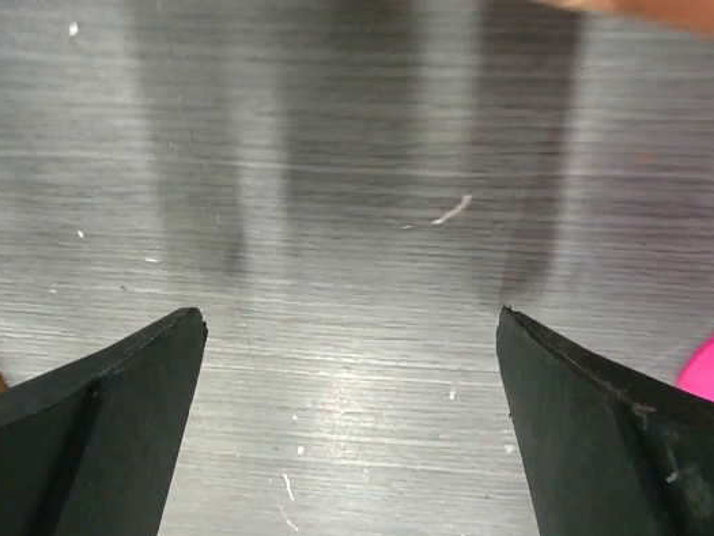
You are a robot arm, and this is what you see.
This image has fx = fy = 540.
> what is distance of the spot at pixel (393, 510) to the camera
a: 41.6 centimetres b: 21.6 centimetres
b
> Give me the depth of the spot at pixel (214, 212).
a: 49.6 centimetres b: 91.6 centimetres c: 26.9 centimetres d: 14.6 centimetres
d
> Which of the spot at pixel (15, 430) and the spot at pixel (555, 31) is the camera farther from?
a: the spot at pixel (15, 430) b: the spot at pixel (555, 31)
b
